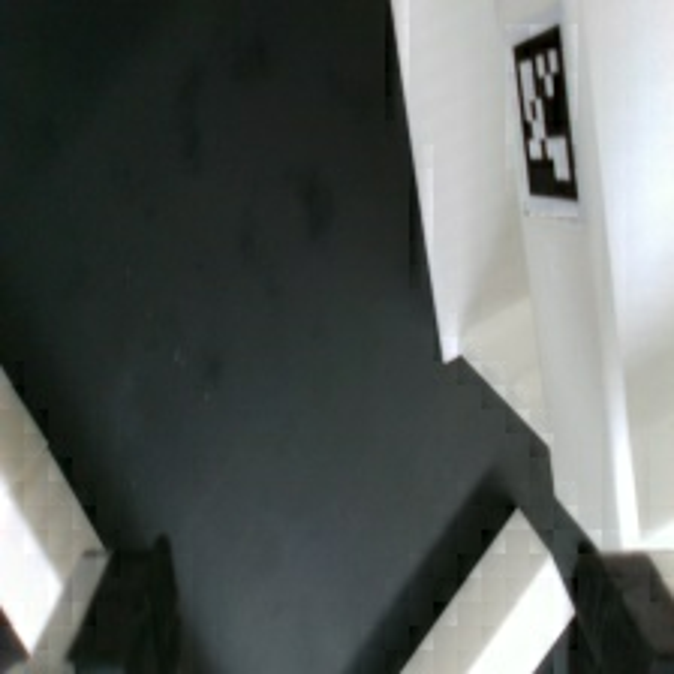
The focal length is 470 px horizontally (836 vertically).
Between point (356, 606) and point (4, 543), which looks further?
point (356, 606)

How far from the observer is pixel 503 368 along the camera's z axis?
19.2cm

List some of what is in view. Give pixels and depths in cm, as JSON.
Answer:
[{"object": "tag", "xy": [543, 121], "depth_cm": 10.2}]

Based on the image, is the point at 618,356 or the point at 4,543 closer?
the point at 618,356

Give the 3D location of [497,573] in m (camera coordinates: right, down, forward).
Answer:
(0.072, 0.063, 0.221)

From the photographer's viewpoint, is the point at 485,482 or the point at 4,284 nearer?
the point at 4,284

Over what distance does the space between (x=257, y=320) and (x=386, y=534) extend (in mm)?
83

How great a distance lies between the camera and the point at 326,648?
0.744ft

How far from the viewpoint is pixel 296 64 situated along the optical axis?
0.199 metres

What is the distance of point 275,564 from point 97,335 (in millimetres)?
95

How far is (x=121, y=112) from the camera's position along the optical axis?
0.193 meters

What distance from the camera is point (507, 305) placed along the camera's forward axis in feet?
0.722

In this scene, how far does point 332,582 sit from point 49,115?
16.4 centimetres

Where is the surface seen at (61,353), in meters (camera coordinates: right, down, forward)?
(-0.117, 0.005, 0.199)

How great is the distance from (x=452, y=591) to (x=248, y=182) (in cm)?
14.6

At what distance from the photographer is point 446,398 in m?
0.222

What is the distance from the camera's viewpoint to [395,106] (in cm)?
20.6

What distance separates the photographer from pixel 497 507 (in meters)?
0.231
